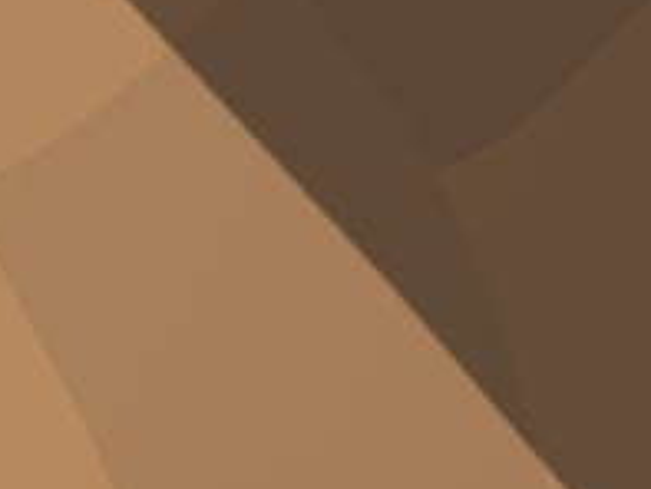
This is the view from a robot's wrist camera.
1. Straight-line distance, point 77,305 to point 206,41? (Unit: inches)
Somewhere around 1 in.
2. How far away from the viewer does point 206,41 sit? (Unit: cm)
Approximately 18 cm.
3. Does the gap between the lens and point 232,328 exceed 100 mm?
yep
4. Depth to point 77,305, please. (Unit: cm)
The depth is 18 cm.
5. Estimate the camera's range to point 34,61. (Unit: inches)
It's 7 in away.
